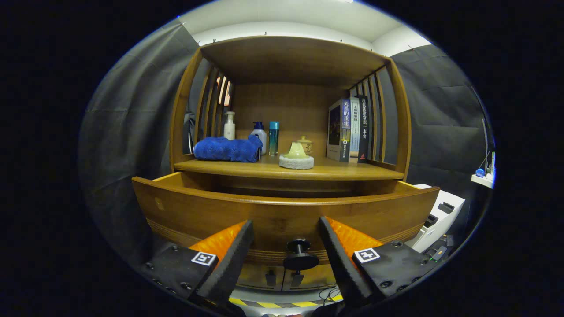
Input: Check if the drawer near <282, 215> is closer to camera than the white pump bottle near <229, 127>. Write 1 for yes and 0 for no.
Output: 1
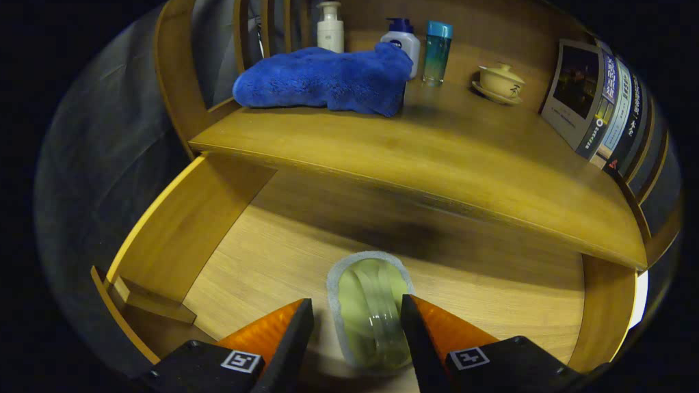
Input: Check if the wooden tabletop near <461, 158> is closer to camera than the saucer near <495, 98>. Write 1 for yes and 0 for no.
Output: 1
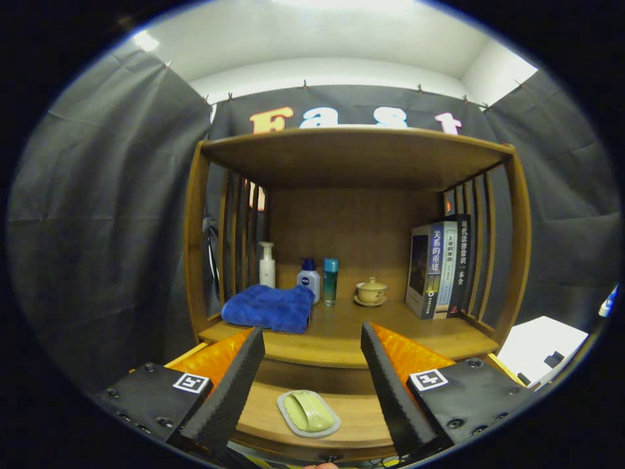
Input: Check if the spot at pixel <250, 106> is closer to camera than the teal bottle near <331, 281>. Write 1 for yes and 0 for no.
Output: 0
